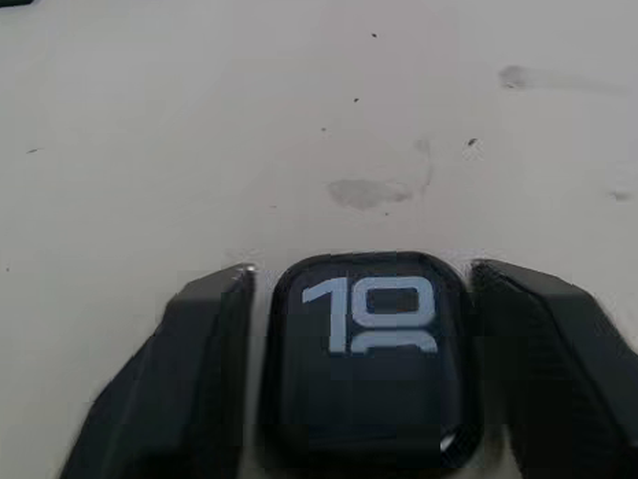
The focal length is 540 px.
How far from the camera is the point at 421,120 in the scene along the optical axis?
0.13 m

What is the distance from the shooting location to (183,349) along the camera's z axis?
71 millimetres

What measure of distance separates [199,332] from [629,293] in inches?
3.02

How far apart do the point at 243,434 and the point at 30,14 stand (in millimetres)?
166

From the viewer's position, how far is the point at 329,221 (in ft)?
0.38

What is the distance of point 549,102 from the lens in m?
0.13

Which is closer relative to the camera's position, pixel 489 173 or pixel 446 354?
pixel 446 354

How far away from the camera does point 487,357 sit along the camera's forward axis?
0.295ft

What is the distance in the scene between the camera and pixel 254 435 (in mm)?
88

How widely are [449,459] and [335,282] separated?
3.4 cm

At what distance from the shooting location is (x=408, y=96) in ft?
0.44

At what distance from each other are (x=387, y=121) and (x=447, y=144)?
16mm

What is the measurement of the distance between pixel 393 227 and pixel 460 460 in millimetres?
49

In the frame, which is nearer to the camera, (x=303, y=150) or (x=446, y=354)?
(x=446, y=354)

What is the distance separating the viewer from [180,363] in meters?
0.07

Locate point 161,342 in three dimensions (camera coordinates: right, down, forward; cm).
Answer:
(-2.1, 1.4, 7.2)

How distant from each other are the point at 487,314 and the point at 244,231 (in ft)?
0.17

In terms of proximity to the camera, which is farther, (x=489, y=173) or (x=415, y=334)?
(x=489, y=173)

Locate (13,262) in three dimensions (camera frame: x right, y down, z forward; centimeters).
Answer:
(-6.8, 0.5, 11.8)

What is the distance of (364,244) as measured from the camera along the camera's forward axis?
112mm

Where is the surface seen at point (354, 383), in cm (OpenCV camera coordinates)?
(0.6, 2.2, 8.5)
